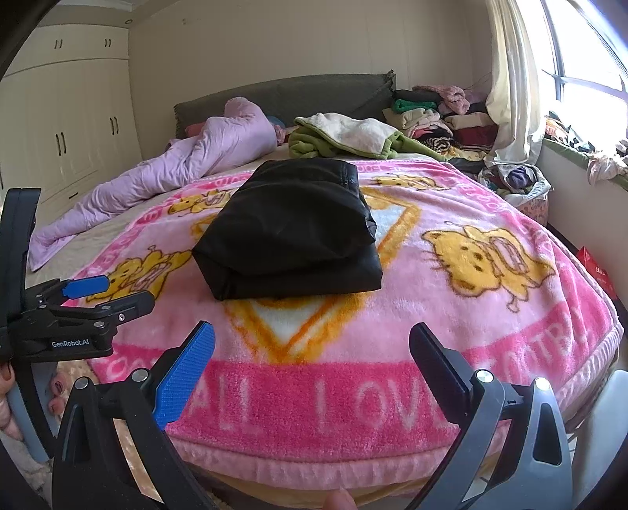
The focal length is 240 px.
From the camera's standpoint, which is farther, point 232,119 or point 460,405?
point 232,119

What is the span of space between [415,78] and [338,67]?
784 mm

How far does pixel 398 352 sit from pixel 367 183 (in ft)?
1.63

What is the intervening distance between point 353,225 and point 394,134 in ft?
3.56

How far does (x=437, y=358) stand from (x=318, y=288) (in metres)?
0.19

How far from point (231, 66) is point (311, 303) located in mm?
2604

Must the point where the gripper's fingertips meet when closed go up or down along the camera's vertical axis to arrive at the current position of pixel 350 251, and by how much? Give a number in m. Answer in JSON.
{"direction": "up", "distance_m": 0.042}

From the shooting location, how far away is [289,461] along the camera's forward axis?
0.14 meters

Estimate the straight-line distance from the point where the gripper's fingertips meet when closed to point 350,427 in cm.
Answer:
10.5

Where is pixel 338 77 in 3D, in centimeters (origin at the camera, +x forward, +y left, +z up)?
(175.9, -24.5, 166.5)

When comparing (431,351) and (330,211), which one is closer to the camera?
(431,351)

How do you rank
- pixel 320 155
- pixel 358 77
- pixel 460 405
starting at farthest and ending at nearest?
1. pixel 358 77
2. pixel 320 155
3. pixel 460 405

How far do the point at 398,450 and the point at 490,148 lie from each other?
2.04 m

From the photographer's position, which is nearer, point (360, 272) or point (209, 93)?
point (360, 272)

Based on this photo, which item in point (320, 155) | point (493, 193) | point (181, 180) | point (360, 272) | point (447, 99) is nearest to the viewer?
point (360, 272)

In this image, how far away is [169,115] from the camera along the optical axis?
2005 millimetres

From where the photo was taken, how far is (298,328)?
23.8cm

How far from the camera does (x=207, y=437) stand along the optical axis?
148mm

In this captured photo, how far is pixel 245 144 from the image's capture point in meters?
1.10

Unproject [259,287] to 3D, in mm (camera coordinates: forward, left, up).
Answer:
(268, 59, -34)

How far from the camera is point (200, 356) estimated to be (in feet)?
0.31

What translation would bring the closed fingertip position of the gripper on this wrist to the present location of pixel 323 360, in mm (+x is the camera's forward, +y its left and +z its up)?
(74, -9, -56)

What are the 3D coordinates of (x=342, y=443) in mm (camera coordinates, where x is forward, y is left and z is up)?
(145, -23, -144)

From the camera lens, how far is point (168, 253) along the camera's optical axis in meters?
0.40

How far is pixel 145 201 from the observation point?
89.1 centimetres

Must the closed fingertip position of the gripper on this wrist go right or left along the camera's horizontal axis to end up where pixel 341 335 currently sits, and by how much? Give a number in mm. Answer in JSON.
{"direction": "right", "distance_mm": 28}

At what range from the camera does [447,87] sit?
1.27 metres
